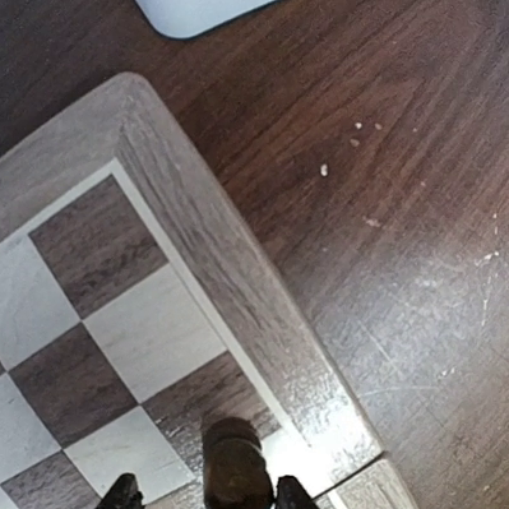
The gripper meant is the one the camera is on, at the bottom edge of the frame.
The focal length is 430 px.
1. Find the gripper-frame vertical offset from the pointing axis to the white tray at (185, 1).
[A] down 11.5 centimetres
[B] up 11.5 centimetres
[B] up 11.5 centimetres
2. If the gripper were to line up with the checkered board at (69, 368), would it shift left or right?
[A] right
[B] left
[B] left
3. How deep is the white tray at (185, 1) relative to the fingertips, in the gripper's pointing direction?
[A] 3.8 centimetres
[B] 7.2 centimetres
[B] 7.2 centimetres
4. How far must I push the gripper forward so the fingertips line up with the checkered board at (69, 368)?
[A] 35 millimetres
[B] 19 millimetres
[A] 35 millimetres
